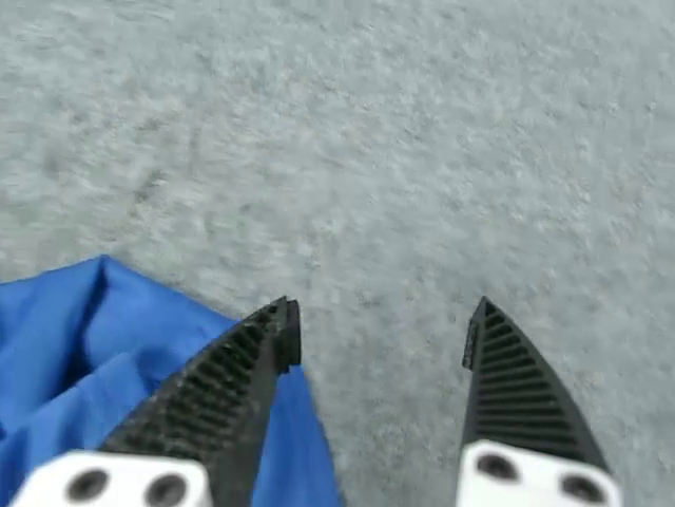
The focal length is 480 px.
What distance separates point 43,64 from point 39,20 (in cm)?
3.1

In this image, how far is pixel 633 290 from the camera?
0.835ft

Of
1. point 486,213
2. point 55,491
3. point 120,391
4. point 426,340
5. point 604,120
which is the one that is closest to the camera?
point 55,491

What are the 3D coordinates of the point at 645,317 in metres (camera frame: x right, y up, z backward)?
(0.163, -0.037, -0.249)

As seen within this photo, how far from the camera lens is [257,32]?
0.915 ft

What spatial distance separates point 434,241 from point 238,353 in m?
0.15

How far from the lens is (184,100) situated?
246mm

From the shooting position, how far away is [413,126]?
0.27 metres

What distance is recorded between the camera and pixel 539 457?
0.255 feet

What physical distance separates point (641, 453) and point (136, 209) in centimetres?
25.1

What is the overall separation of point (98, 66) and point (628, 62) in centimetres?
34.0

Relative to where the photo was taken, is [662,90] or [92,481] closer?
[92,481]

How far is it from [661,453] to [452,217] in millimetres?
144

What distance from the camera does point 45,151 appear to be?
0.712 feet

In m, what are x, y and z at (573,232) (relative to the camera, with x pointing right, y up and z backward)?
(0.132, 0.007, -0.263)

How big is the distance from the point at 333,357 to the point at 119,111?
157 mm

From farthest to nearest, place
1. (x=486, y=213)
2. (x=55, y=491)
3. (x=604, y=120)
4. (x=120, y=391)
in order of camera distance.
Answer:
(x=604, y=120), (x=486, y=213), (x=120, y=391), (x=55, y=491)

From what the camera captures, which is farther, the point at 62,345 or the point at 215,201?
the point at 215,201

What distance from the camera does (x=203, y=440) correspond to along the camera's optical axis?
0.08m

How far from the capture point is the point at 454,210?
0.25 meters

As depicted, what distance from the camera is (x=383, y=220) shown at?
0.792ft

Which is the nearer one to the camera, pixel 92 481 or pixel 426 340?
pixel 92 481

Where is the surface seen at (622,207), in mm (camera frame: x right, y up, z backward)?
(168, 22, -277)
